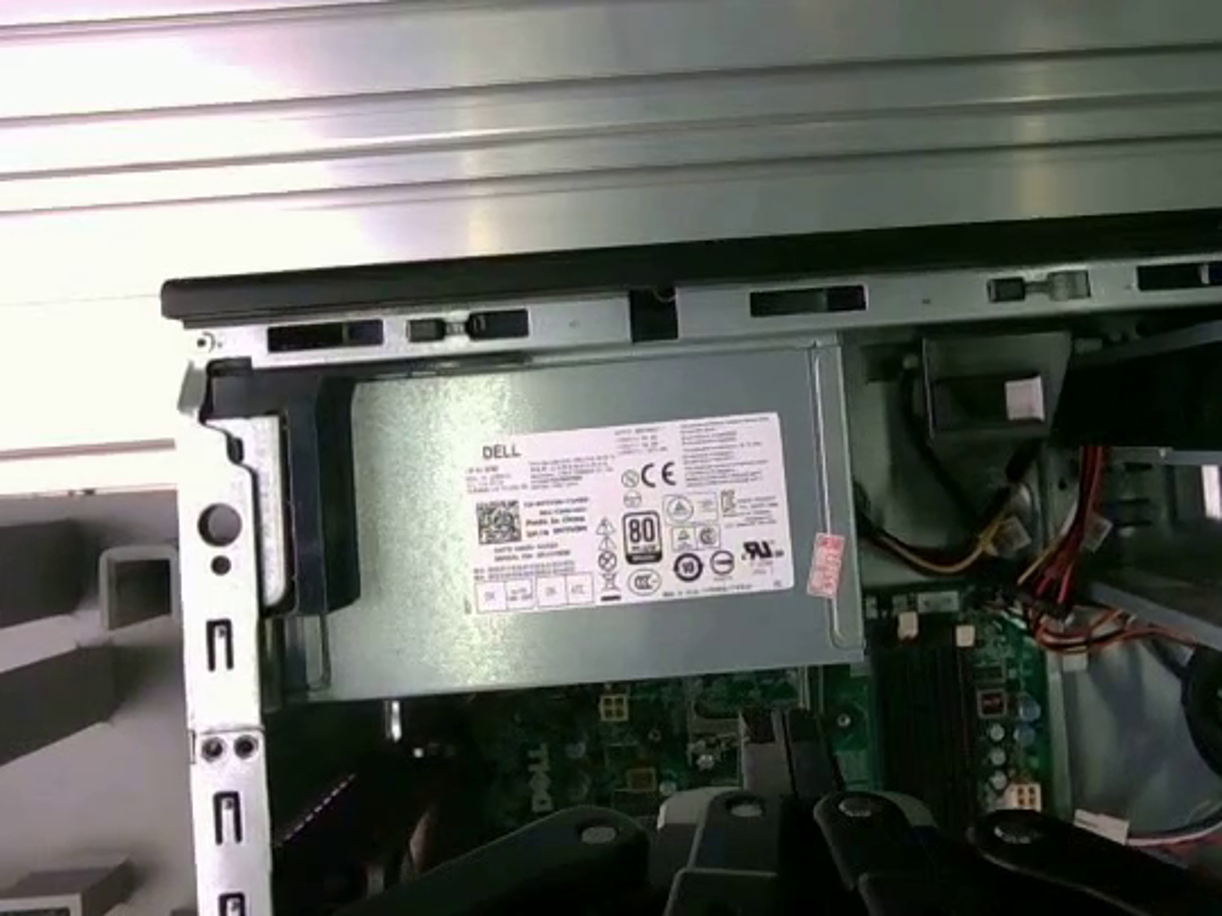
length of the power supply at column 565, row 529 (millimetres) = 118
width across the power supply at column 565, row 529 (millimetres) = 75
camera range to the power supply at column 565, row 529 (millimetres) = 215
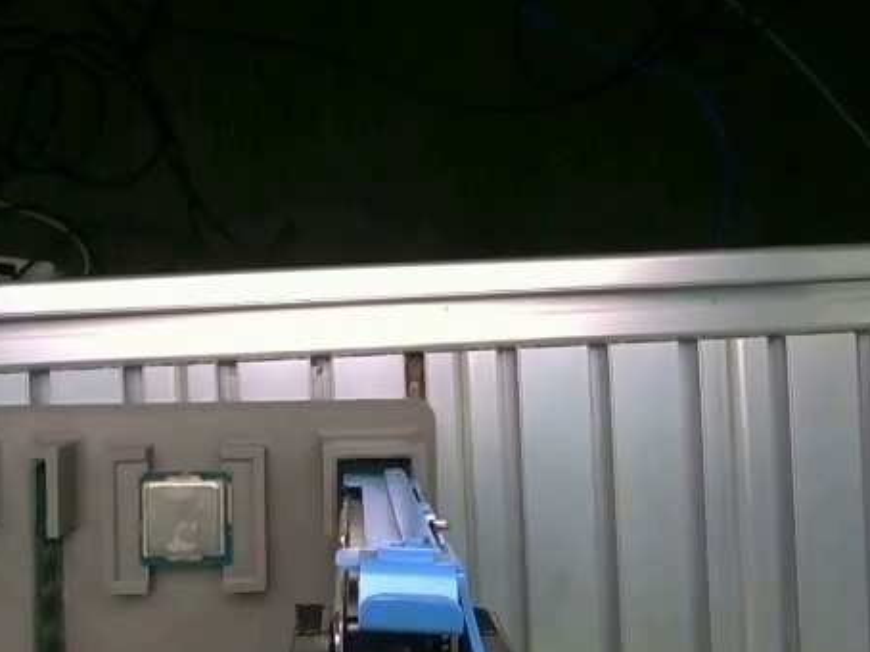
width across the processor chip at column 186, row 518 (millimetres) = 35
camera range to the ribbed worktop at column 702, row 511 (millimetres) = 330
